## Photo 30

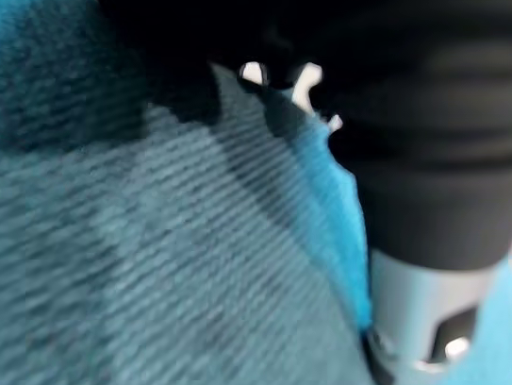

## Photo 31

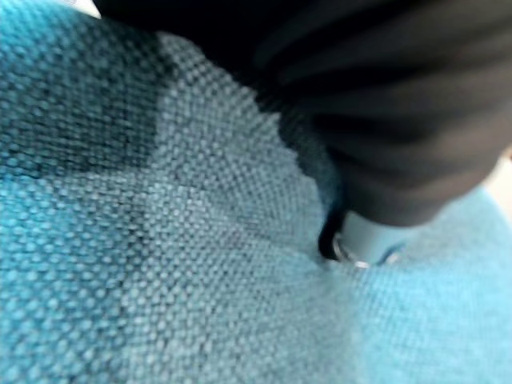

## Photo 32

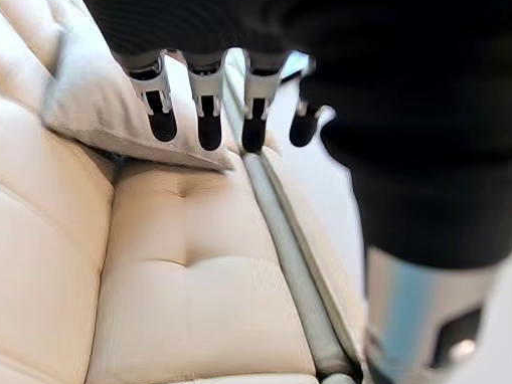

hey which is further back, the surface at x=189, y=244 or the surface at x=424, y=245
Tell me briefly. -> The surface at x=189, y=244.
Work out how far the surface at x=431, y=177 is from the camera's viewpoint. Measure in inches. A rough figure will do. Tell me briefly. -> Looks like 2 inches.
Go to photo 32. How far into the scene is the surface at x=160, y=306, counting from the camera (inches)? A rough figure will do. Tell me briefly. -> Estimated at 18 inches.
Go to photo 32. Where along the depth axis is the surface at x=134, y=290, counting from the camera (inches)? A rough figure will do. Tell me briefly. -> Somewhere near 19 inches.
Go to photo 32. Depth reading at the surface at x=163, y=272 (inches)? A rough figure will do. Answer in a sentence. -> It's roughly 20 inches from the lens.
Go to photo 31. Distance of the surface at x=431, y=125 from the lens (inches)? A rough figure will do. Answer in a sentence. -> I'd say 2 inches.
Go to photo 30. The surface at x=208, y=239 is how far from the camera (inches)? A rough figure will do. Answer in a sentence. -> It's 3 inches away.
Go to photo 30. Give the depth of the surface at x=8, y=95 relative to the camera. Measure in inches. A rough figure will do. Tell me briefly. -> About 3 inches.
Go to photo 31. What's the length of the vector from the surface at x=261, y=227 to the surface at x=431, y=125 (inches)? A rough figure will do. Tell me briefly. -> approx 2 inches
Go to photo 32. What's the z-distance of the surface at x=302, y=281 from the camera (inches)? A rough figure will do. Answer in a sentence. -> The camera is 21 inches from the surface at x=302, y=281.
